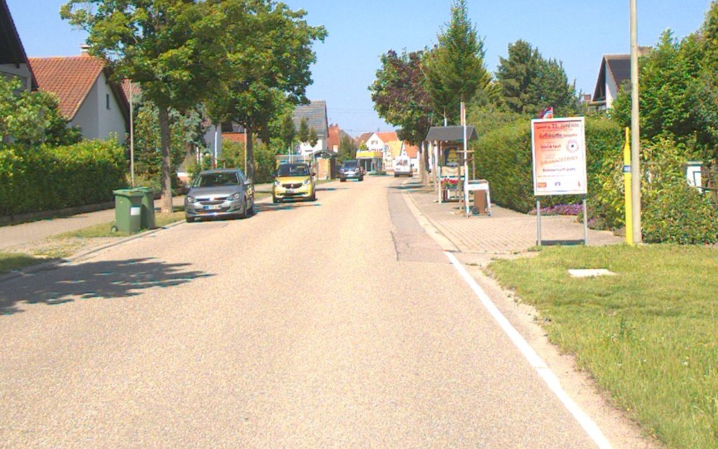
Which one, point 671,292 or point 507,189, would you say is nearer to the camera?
point 671,292

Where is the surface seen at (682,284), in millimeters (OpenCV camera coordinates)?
(3850, 677, 12480)

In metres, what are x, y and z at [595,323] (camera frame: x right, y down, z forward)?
(2.10, 0.83, 9.34)

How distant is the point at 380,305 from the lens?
11492mm

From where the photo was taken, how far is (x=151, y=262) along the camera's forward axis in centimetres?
1763

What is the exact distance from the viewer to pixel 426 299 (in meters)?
12.2

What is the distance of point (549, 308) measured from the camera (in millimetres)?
11485

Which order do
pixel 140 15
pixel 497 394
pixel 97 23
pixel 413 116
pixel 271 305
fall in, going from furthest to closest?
1. pixel 413 116
2. pixel 97 23
3. pixel 140 15
4. pixel 271 305
5. pixel 497 394

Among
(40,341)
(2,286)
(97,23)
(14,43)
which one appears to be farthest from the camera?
(14,43)

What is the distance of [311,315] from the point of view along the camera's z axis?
10.9 m

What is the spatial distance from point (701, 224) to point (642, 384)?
39.6 feet

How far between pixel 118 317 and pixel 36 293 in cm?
325

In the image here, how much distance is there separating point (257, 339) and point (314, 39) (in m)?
48.1

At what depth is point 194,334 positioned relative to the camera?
9.68m

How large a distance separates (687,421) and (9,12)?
36.1 m

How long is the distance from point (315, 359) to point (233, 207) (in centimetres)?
2257

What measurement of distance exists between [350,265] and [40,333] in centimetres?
646

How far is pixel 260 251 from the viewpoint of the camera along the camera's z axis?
18784 millimetres

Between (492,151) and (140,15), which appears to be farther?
(492,151)

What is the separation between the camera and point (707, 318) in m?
10.2

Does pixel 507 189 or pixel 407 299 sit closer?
pixel 407 299

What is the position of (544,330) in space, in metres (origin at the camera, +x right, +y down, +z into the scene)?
(1.76, 0.96, 9.99)

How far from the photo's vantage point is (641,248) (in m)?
16.9
